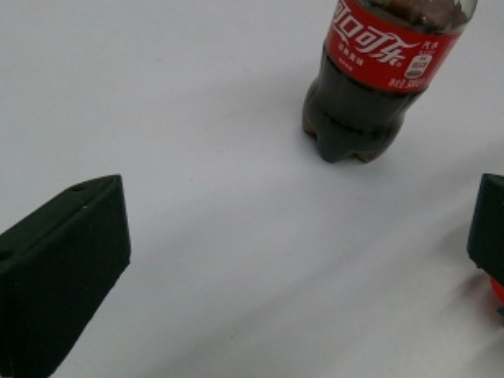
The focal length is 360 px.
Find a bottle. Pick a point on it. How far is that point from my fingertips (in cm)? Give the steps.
Where the fingertips would meet: at (305, 207), depth ≈ 11.4 cm
Bottle: at (396, 23), depth ≈ 15.4 cm
Forward = object depth - fingertip depth = 15.4 - 11.4 = 4.0 cm
Right of the fingertips ≈ 4.3 cm
Down from the fingertips ≈ -7.7 cm
Total distance = sqrt(forward^2 + right^2 + down^2) = sqrt(4.0^2 + 4.3^2 + (-7.7)^2) = 9.7 cm
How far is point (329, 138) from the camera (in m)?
0.216
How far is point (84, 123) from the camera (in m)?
0.216
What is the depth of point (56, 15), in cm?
27.1
